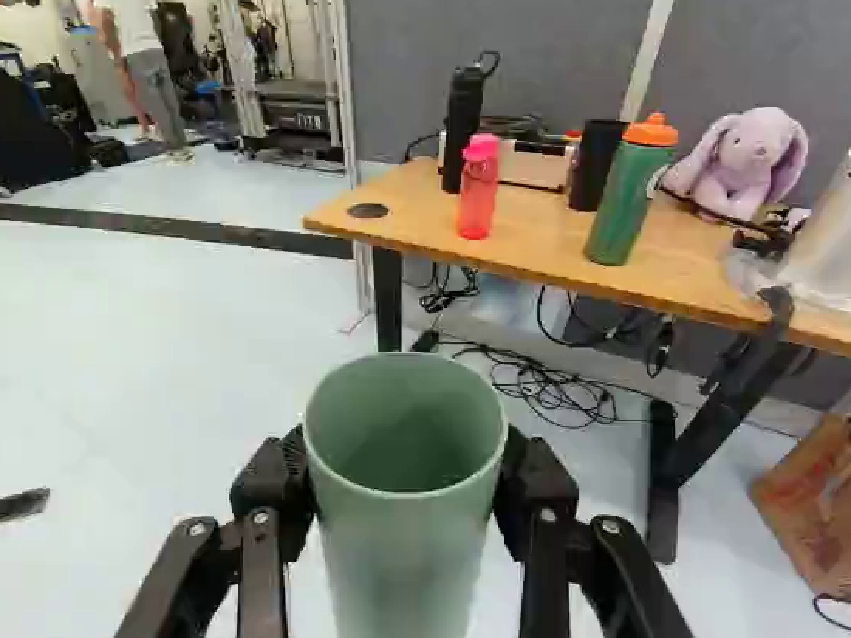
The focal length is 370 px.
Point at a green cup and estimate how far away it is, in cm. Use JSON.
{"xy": [404, 428], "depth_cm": 18.2}
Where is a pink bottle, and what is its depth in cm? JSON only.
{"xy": [480, 172], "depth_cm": 62.0}
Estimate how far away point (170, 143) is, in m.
3.561
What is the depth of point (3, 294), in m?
1.847
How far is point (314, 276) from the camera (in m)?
1.967
